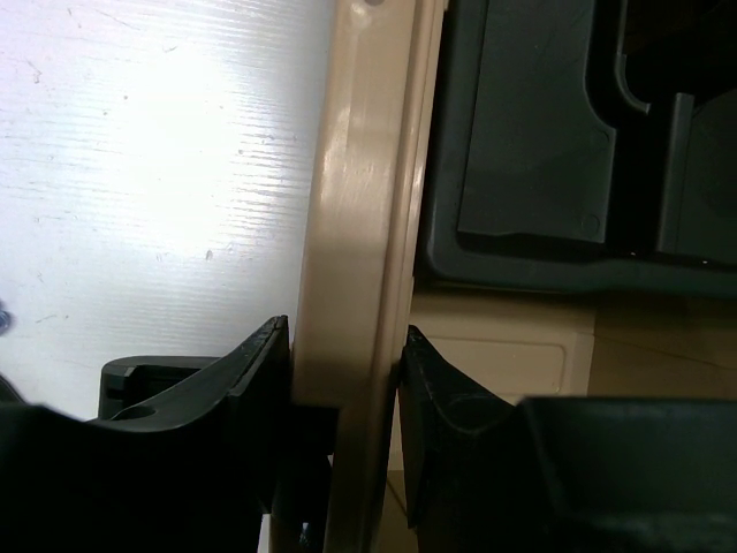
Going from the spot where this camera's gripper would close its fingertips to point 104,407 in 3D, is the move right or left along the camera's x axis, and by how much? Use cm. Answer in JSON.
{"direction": "left", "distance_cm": 6.2}

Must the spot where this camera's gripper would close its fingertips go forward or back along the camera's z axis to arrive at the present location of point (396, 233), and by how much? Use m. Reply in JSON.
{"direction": "back", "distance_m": 0.041}

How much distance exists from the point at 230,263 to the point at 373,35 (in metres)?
0.187

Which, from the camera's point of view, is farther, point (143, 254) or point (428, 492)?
point (143, 254)

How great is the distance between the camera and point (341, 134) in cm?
10.4

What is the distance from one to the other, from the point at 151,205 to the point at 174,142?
3.8 cm

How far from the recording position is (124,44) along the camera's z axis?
0.800ft

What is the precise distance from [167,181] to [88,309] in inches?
3.31

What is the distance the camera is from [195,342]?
10.45 inches

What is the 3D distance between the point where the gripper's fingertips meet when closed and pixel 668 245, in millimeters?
118

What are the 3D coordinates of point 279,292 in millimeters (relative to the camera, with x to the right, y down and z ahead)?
(-49, 7, 274)

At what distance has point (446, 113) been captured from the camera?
109mm

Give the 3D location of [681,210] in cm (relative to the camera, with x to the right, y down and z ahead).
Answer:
(11.6, -2.5, 16.1)

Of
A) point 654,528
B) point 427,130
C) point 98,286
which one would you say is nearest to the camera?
point 654,528

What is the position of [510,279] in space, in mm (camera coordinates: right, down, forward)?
(39, 0, 116)

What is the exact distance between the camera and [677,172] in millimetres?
158

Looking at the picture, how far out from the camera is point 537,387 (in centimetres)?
31.7

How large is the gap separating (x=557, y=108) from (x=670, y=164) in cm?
4.3

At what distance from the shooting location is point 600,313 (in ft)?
1.015

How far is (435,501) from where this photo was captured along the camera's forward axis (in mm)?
61

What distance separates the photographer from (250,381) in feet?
0.305

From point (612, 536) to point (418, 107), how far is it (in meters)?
0.096

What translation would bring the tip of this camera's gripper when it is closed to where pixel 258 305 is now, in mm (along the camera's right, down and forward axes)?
(-56, -2, 123)

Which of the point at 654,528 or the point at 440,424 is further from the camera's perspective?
the point at 440,424

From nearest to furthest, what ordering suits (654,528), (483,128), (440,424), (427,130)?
(654,528), (440,424), (427,130), (483,128)

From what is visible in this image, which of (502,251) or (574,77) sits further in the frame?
(574,77)

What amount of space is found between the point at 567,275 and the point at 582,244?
60 millimetres
